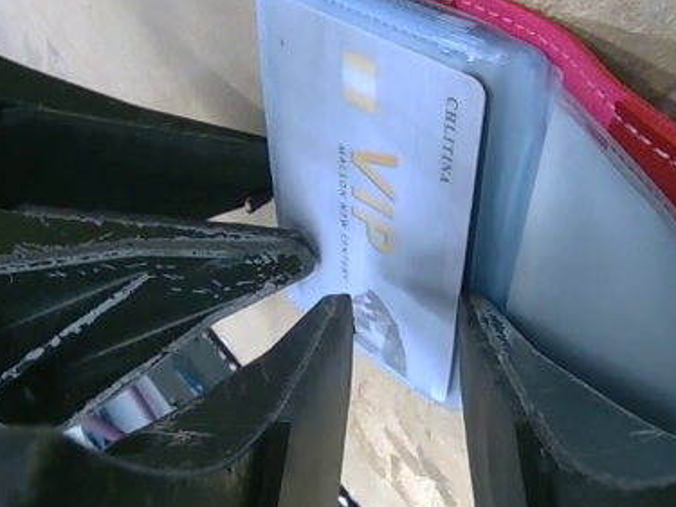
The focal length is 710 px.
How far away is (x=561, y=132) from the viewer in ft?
0.353

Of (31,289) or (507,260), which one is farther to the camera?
(31,289)

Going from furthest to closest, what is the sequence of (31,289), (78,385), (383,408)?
(383,408) > (78,385) > (31,289)

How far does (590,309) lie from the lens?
0.384ft

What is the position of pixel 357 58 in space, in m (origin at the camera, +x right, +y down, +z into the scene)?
(0.004, -0.035, 0.127)

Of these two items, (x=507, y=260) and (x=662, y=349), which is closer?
(x=662, y=349)

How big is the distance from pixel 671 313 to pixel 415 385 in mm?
79

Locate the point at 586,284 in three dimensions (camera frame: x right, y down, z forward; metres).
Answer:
(0.042, 0.005, 0.116)

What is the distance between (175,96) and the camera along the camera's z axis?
0.814 feet

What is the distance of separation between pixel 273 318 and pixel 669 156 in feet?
0.629

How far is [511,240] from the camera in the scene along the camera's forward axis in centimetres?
12.7

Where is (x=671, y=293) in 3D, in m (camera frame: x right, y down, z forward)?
(0.049, 0.006, 0.100)

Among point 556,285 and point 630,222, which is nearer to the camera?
point 630,222

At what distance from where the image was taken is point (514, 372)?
0.098m

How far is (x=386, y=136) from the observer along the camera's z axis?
0.433ft

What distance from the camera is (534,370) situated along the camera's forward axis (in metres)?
0.098

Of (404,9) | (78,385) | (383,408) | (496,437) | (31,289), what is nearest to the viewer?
(496,437)

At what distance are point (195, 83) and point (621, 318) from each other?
0.535 feet

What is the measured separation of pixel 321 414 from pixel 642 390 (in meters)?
0.052

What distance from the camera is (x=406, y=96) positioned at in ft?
0.402

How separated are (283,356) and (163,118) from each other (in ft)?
0.290

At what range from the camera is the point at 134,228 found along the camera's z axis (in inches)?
6.05

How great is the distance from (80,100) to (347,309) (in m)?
0.080
